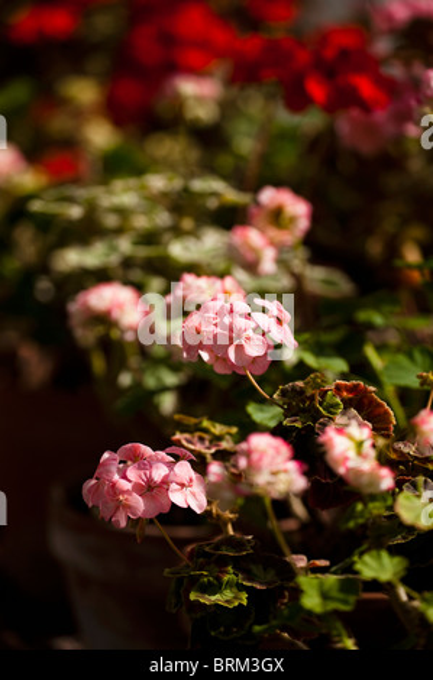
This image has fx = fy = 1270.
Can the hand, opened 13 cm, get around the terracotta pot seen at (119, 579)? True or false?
False.

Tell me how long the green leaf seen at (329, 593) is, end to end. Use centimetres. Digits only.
4.3

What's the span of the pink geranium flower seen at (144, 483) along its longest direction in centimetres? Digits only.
9.6

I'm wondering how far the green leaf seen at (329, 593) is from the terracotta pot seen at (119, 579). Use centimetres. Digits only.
43.7

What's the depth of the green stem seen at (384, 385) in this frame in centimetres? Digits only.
121.4

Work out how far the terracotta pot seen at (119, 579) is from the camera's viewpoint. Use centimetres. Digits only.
135.7

